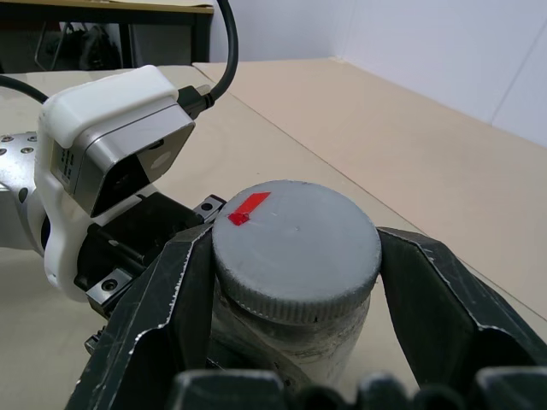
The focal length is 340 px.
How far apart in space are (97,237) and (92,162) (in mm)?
51

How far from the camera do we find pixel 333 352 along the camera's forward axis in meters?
0.098

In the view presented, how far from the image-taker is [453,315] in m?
0.062

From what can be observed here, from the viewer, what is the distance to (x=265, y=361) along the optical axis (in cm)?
10.3

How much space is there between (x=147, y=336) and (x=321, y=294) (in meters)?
0.041

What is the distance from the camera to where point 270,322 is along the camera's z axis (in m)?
0.087

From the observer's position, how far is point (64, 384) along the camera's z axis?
0.567ft

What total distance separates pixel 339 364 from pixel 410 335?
3.8cm

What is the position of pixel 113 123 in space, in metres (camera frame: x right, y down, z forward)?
(-0.049, -0.025, 0.105)

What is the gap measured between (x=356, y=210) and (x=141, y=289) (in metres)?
0.066

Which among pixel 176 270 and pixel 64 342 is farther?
pixel 64 342

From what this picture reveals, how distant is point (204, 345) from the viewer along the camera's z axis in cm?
8.1

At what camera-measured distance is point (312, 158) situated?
1.356 ft

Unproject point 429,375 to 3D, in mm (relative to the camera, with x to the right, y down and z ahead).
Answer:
(34, 36, 71)

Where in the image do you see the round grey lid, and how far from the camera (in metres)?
(295,235), 0.095 metres

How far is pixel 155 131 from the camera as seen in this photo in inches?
4.39

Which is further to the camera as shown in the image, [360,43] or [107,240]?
[360,43]

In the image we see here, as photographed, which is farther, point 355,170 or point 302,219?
point 355,170
